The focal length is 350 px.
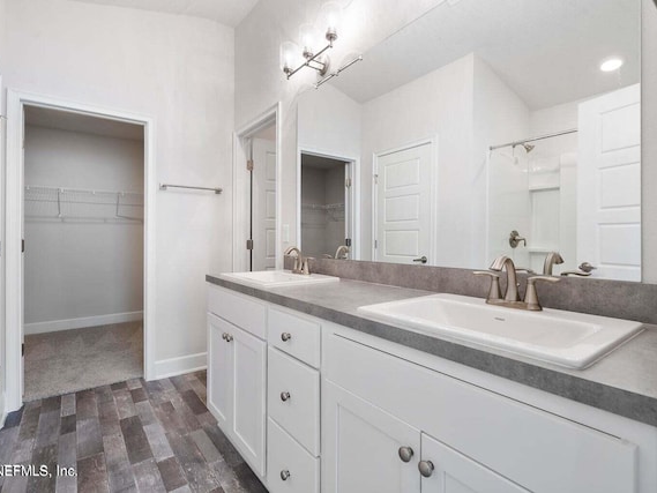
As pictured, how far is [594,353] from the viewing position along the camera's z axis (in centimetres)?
64

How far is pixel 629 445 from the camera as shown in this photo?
538mm

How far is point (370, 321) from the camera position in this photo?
96 cm

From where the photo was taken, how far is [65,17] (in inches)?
90.5

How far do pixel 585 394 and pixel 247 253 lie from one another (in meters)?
2.67

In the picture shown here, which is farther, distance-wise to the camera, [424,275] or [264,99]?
[264,99]

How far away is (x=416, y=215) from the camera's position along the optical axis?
154 centimetres

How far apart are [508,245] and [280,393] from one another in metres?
1.00

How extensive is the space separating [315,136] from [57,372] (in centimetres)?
274

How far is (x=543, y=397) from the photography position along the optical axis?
0.63 meters

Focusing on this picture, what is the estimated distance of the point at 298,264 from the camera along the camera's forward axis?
219 cm

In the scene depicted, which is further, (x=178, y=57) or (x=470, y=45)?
(x=178, y=57)

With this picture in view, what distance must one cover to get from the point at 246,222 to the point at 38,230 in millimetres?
2670

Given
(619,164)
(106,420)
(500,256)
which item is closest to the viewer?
(619,164)

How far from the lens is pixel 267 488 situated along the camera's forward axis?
1.45 meters

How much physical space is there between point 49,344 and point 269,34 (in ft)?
11.7

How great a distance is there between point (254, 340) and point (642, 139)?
1476 millimetres

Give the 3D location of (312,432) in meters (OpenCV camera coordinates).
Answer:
(-0.06, 0.63, 1.17)

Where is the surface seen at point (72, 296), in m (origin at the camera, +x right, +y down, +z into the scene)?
(-3.03, 0.59, 3.99)

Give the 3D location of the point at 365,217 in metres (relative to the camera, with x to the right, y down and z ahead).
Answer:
(0.19, -0.15, 1.81)

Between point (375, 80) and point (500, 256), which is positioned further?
point (375, 80)

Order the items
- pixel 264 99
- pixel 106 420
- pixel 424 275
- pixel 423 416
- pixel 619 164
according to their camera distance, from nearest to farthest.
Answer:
pixel 423 416 → pixel 619 164 → pixel 424 275 → pixel 106 420 → pixel 264 99

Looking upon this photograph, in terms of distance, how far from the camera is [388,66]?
5.49 ft
